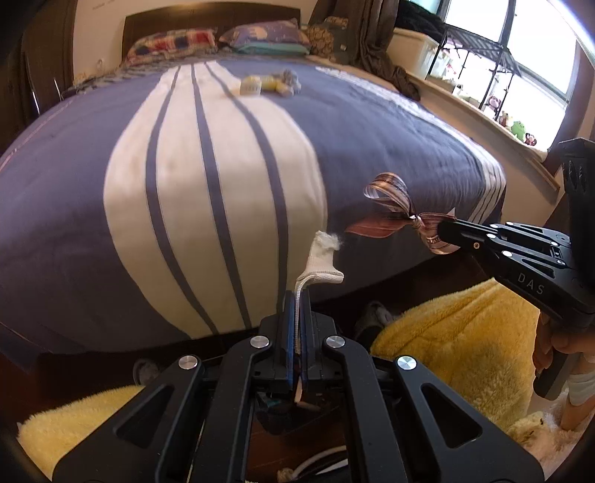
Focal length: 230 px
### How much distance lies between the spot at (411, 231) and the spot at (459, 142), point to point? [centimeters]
31.2

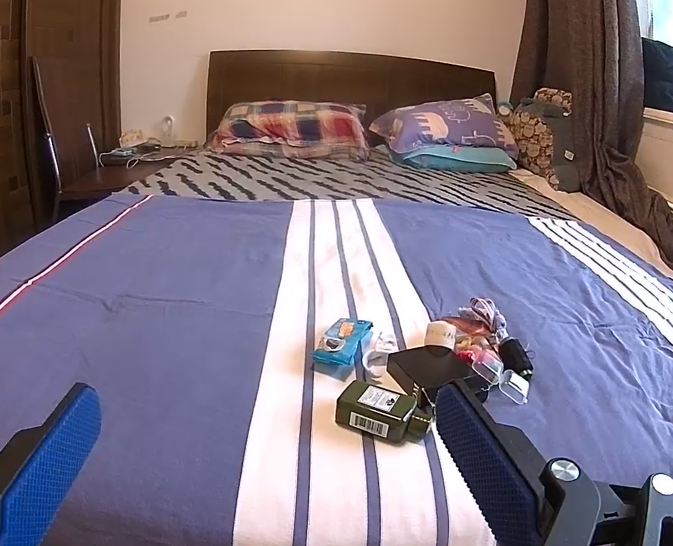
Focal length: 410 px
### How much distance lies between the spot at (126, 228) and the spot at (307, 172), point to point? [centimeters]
78.0

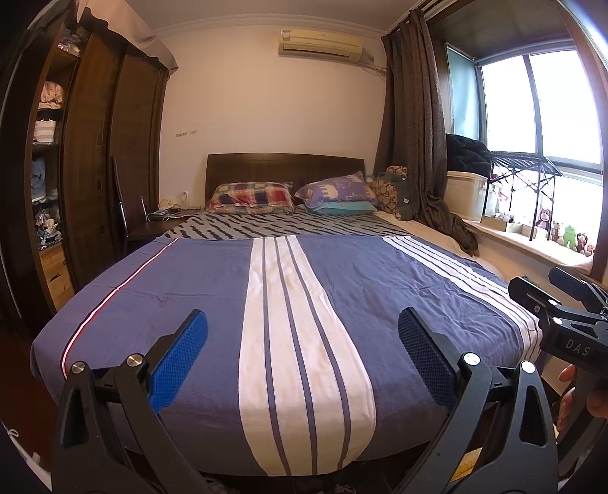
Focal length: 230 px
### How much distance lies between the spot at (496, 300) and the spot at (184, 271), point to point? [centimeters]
96.3

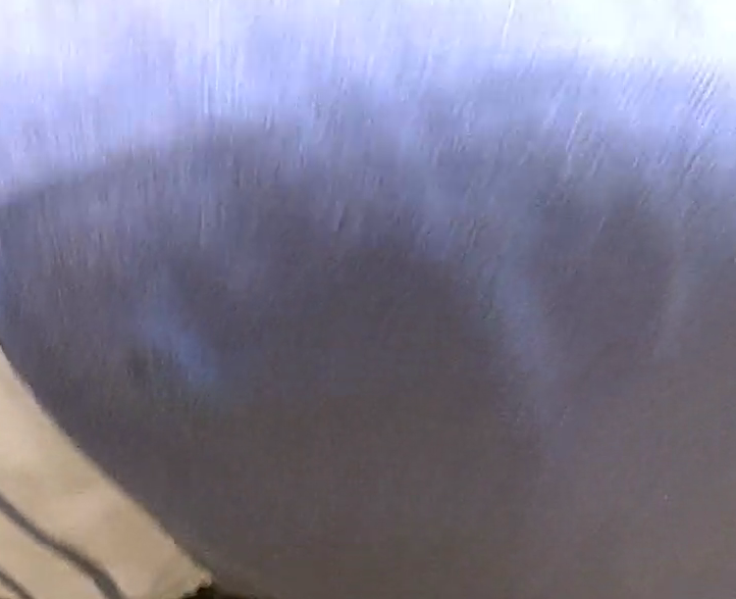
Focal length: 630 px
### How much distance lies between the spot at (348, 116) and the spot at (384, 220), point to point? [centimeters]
1.9

